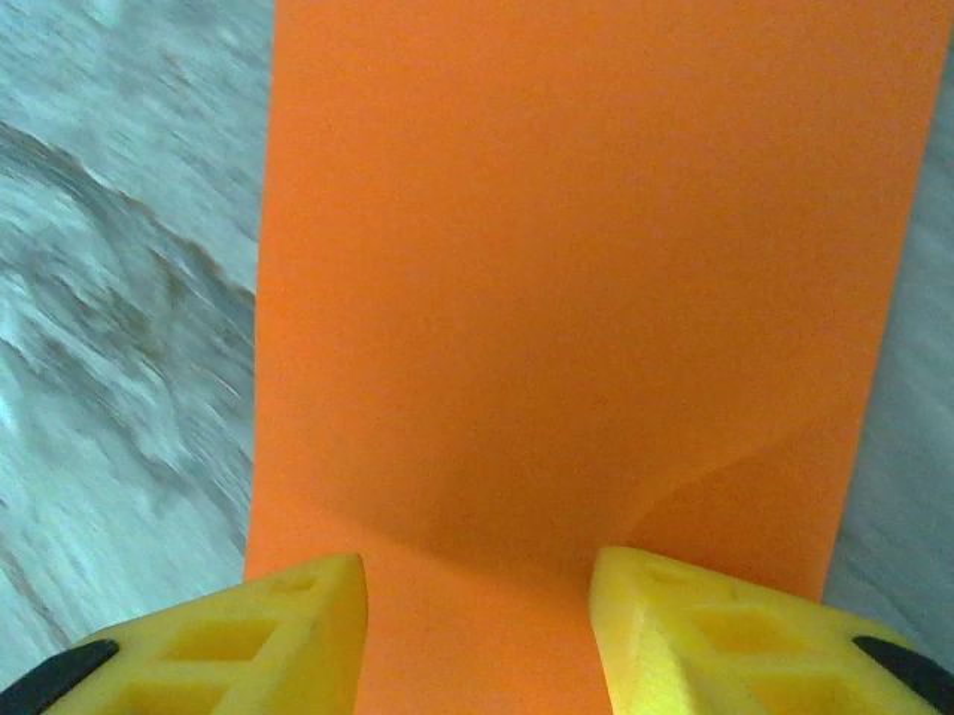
1. which direction should the robot hand go, and how much, to face the orange sheet at <582, 242> straight on
No need to be exact. Say it as you would aloud.
one centimetre right and five centimetres up
